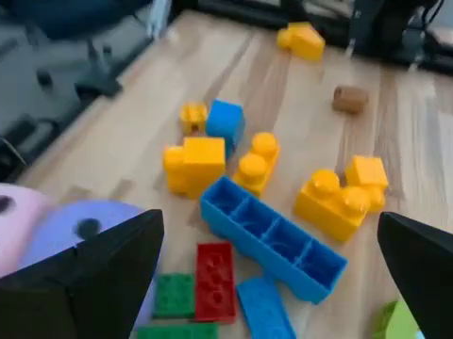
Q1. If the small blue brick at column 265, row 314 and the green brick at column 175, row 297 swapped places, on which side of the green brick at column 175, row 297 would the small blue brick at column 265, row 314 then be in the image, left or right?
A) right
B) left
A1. B) left

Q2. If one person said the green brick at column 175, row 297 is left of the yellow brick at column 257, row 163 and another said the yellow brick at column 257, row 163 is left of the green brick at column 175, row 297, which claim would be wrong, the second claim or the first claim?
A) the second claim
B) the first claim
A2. A) the second claim

